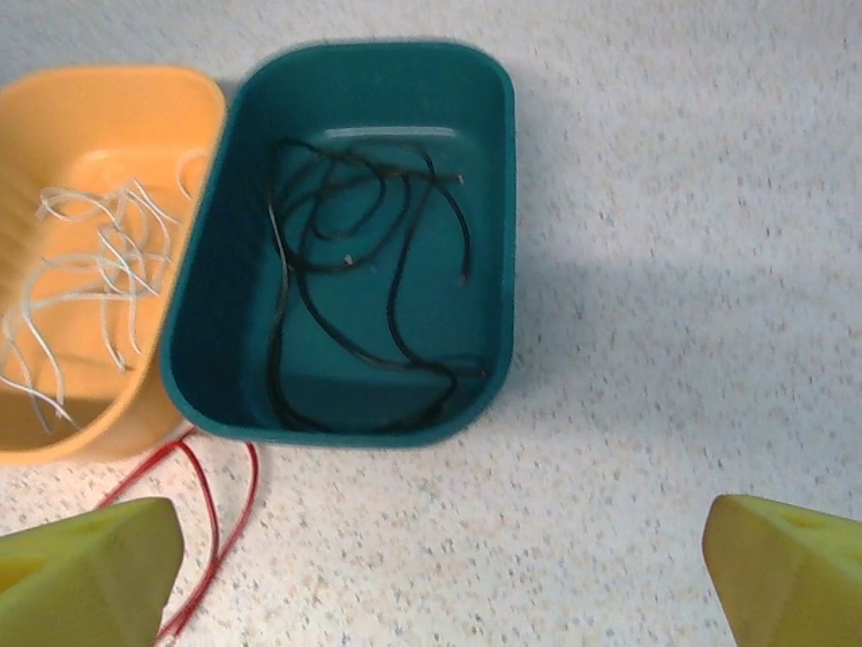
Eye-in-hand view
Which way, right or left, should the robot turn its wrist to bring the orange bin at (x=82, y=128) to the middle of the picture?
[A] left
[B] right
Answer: A
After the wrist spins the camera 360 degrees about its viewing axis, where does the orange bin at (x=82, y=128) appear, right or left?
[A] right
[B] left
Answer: B
